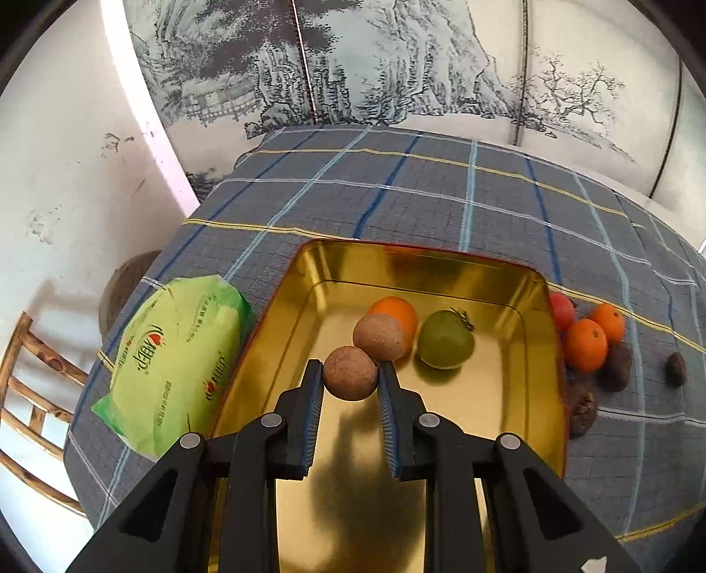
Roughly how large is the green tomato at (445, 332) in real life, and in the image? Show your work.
Physical span ≈ 3.9 cm
Endpoints: (444, 370), (447, 308)
Apparent span = √((447 - 444)² + (370 - 308)²) = 62 px
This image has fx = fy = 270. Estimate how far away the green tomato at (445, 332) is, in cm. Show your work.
Distance from the camera = focal length · physical span / apparent span = 270 · 3.9 / 62 = 17.0 cm
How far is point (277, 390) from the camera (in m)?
0.174
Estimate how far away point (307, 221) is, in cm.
28.8
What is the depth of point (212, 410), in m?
0.141
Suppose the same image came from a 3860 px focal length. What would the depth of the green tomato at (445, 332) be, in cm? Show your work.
Distance from the camera = focal length · physical span / apparent span = 3860 · 3.9 / 62 = 242.8 cm
